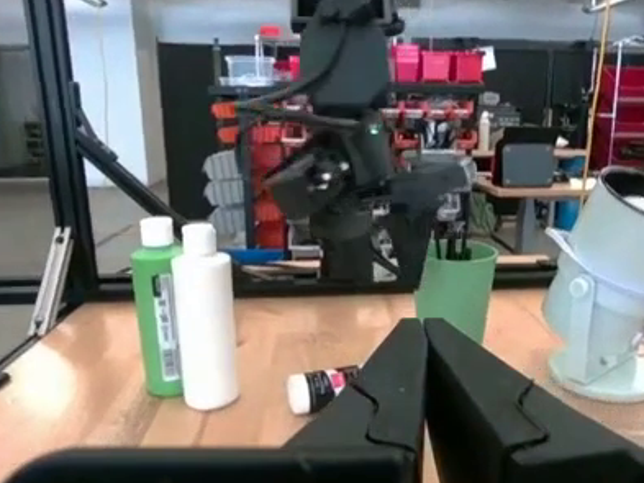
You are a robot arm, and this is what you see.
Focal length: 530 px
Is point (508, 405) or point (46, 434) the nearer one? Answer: Point (508, 405) sits closer.
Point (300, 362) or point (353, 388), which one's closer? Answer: Point (353, 388) is closest.
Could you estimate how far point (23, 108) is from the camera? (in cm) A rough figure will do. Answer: Somewhere near 508 centimeters.
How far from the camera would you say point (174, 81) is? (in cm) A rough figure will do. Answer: 371 centimeters or so.
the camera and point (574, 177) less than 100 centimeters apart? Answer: no
